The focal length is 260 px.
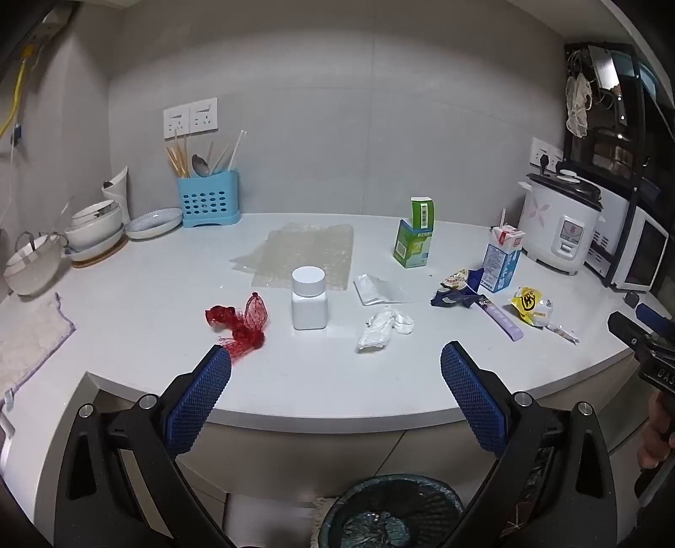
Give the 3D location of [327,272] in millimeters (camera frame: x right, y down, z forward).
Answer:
(-12, -8, 420)

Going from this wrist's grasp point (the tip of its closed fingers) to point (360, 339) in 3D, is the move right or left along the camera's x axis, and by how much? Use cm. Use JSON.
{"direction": "right", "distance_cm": 2.7}

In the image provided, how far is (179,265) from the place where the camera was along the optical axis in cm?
42.6

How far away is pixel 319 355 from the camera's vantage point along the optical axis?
27.5 cm

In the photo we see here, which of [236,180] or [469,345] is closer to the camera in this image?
[469,345]

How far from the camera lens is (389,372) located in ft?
0.842

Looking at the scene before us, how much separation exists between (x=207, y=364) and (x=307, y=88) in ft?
2.092

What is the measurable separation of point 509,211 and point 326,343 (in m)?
0.728

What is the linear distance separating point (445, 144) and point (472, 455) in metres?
0.733

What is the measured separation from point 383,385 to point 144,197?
2.645 ft

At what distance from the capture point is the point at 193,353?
26.0 centimetres

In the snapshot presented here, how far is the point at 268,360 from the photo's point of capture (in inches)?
10.37

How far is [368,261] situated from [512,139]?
0.593m

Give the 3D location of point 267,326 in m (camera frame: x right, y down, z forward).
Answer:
(-0.083, 0.061, 0.309)

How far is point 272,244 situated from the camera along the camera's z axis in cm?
48.9

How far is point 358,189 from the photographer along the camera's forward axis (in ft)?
2.100

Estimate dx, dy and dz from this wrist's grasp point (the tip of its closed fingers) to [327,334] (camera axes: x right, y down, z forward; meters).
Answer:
(-0.009, 0.033, 0.174)

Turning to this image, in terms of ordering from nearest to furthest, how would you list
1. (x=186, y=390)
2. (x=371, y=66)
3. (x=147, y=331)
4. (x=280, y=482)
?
(x=186, y=390) < (x=147, y=331) < (x=280, y=482) < (x=371, y=66)

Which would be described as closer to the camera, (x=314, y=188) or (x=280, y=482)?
(x=280, y=482)

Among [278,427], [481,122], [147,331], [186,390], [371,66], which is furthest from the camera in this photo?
[481,122]

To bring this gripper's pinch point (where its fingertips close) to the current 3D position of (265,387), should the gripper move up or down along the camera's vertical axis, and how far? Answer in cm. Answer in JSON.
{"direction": "down", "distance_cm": 7.4}

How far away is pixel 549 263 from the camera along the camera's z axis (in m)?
0.478

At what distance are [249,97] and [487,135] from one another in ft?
2.079

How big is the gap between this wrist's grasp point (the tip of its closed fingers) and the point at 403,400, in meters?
0.145

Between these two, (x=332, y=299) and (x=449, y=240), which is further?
(x=449, y=240)

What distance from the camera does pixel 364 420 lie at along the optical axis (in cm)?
21.5

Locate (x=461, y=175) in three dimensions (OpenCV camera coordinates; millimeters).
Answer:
(348, -278, 615)
